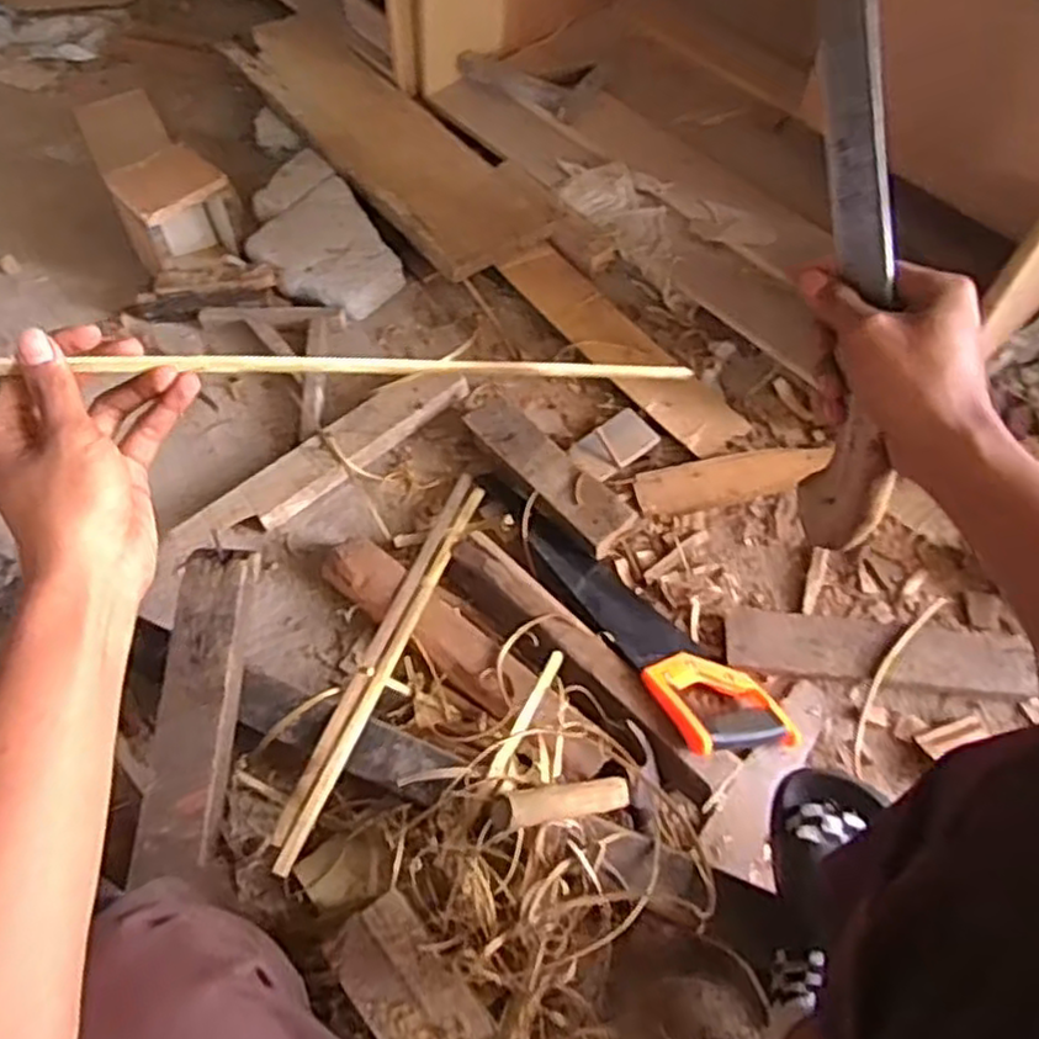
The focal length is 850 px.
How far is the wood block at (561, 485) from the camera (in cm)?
102.6
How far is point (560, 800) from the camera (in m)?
0.74
